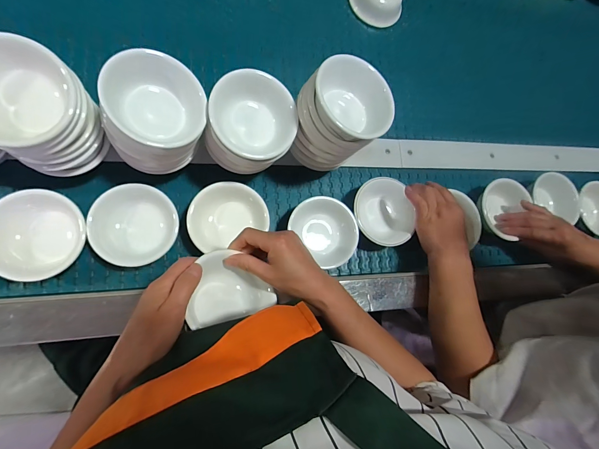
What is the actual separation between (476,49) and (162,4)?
0.630 m

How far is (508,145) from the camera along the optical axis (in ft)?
2.029

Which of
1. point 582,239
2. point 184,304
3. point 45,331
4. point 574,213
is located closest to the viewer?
point 184,304

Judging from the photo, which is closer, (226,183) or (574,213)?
(226,183)

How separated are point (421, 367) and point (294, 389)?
9.39 inches

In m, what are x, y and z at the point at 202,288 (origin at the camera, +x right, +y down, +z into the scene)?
(-0.118, 0.077, 0.353)

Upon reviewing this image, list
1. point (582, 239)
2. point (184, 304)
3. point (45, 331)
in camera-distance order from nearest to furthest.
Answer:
point (184, 304) → point (45, 331) → point (582, 239)

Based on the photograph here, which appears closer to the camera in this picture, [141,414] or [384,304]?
[141,414]

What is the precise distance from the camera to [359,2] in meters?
0.598

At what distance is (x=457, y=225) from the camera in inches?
18.43

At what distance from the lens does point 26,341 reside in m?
0.349

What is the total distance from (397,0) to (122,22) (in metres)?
0.502

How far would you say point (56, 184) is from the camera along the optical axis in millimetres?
414

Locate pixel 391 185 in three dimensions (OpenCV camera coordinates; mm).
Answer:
(156, -65, 519)

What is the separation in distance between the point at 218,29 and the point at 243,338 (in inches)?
20.80

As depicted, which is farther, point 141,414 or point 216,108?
point 216,108

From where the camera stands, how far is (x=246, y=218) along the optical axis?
0.466m

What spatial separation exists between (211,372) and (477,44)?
806 millimetres

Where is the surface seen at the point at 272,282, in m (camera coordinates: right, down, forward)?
(-0.032, 0.067, 0.341)

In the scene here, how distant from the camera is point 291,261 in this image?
335mm

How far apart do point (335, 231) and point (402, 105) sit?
0.998 ft

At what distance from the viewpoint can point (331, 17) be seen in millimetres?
583

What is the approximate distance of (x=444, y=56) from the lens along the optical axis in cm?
64.3
